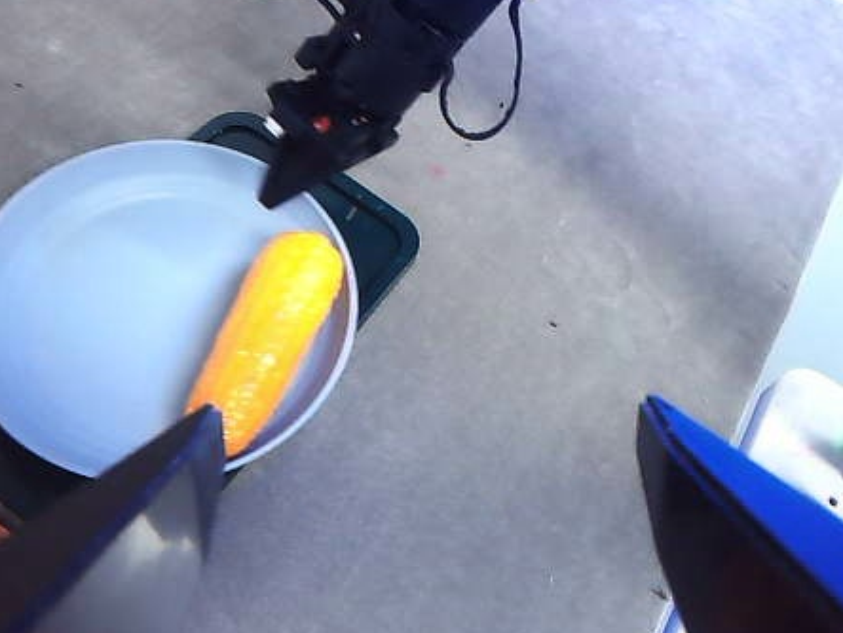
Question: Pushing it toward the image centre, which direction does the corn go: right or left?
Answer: Right.

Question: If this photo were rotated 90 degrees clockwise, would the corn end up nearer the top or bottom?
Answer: Top.

